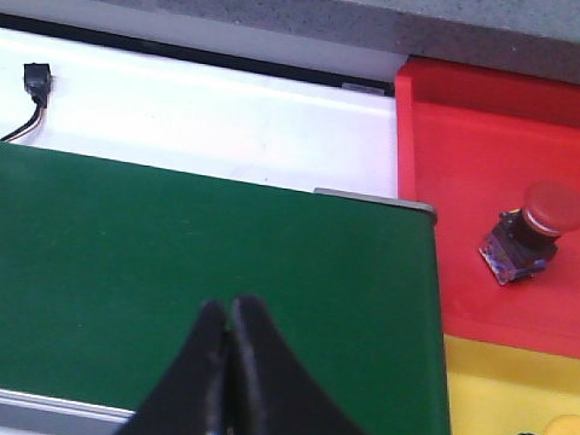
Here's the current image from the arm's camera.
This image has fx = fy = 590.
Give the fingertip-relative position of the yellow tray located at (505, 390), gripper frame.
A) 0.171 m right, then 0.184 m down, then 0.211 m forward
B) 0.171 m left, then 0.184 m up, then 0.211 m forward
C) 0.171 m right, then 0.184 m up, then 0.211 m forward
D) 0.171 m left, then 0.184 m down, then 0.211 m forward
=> A
